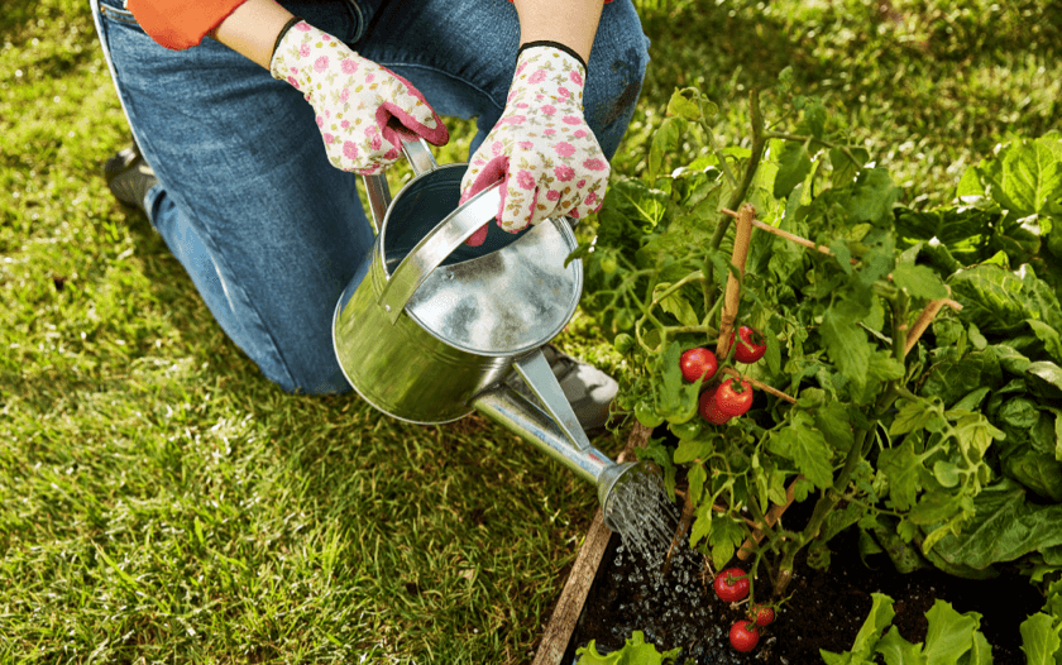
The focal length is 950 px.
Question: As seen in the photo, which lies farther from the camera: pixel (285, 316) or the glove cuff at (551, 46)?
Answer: pixel (285, 316)

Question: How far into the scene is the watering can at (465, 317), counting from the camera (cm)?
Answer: 91.5 cm

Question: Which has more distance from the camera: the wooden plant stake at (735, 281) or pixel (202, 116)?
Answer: pixel (202, 116)

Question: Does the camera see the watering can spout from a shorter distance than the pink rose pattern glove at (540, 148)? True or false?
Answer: false

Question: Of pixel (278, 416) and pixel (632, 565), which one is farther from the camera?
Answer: pixel (278, 416)

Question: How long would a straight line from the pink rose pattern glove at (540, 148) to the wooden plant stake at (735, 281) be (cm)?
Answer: 21.0 cm

